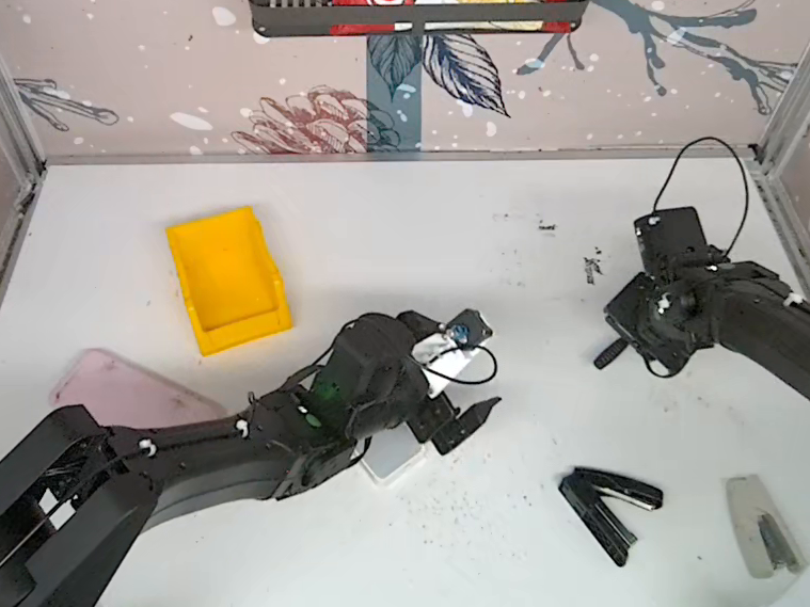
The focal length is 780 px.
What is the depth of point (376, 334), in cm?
68.2
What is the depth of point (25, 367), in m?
1.005
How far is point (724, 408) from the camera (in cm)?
95.9
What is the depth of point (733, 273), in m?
0.694
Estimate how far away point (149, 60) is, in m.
1.134
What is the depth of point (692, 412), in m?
0.969
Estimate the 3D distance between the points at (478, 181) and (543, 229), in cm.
15.9
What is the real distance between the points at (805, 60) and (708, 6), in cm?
18.3
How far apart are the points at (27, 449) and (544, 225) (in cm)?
83.1
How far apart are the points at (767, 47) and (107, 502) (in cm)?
107.6
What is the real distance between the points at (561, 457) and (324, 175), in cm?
58.2
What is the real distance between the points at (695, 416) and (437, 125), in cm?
56.7
